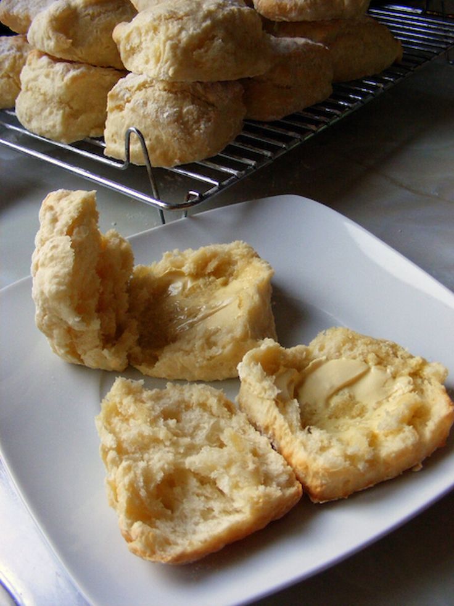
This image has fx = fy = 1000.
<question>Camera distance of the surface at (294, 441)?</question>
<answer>About 32.9 centimetres</answer>
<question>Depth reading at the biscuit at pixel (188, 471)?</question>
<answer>About 32.8 centimetres</answer>
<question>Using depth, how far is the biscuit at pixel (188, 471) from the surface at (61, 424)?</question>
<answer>About 5.9 centimetres</answer>
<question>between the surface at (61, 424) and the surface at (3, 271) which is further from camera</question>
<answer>The surface at (3, 271)</answer>
